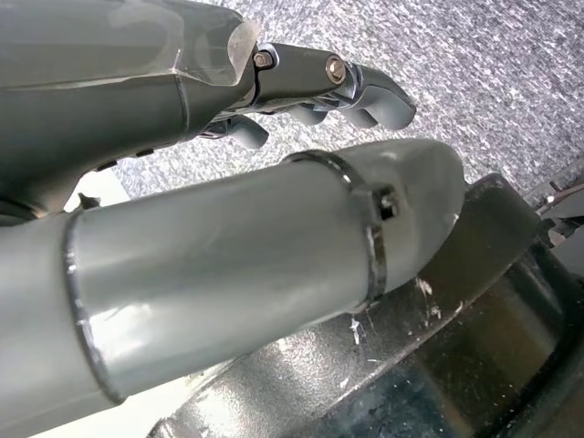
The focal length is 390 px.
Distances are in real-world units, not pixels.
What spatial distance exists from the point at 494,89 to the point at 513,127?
28 millimetres

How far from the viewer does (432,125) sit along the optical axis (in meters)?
0.278

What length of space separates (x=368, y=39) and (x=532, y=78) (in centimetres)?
11.5

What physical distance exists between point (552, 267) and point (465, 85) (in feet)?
0.775

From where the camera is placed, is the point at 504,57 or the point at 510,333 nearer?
the point at 510,333

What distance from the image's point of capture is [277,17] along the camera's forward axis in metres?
0.319

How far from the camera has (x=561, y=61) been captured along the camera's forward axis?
23.0cm

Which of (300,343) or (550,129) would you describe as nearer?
(300,343)

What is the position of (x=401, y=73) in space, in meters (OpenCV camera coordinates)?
(0.079, -0.105, 0.279)

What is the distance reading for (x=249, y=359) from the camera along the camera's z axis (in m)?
0.054

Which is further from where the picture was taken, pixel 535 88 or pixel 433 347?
pixel 535 88

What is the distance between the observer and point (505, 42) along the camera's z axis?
24.2cm

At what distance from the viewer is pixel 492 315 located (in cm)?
5.1

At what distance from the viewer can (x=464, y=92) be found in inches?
10.33

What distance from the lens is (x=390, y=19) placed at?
0.902ft

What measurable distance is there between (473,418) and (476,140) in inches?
10.09

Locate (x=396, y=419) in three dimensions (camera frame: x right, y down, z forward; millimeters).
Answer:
(13, 25, 48)

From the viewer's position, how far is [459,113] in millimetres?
267

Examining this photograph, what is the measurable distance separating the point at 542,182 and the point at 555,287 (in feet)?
0.762

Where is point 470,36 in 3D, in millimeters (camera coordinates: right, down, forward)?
(117, -120, 252)
